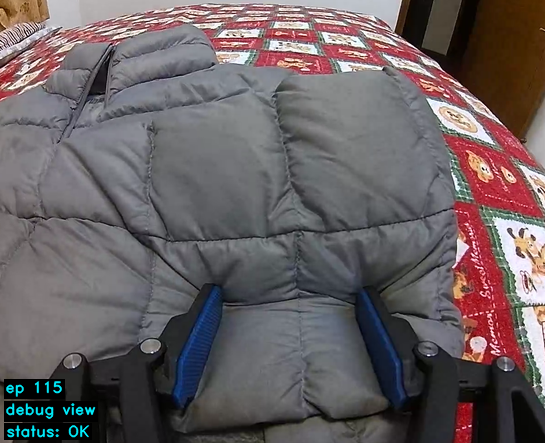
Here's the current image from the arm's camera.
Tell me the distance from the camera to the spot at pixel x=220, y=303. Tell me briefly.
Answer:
Roughly 0.11 m from the viewpoint.
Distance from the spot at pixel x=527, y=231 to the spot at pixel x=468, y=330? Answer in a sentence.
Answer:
I'd say 0.12 m.
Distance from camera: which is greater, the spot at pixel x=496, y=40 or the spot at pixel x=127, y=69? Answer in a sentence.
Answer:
That would be the spot at pixel x=496, y=40.
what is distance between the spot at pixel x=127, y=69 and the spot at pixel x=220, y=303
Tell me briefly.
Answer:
About 0.23 m.
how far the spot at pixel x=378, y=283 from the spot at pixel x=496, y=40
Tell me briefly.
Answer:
Roughly 2.48 m.
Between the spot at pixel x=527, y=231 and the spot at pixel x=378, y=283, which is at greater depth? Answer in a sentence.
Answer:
The spot at pixel x=527, y=231 is farther.
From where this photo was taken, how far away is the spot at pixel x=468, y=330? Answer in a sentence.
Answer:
The depth is 0.11 m.
